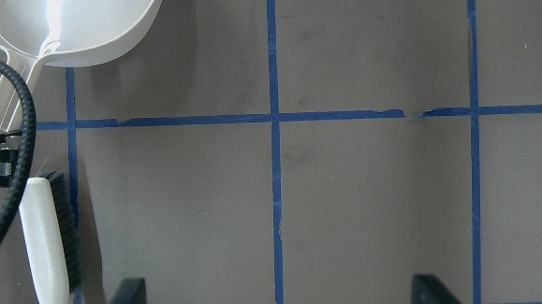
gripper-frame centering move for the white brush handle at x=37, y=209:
Left by 9.3 inches, then down by 2.2 inches.
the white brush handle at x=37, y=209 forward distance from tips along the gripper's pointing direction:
12.0 inches.
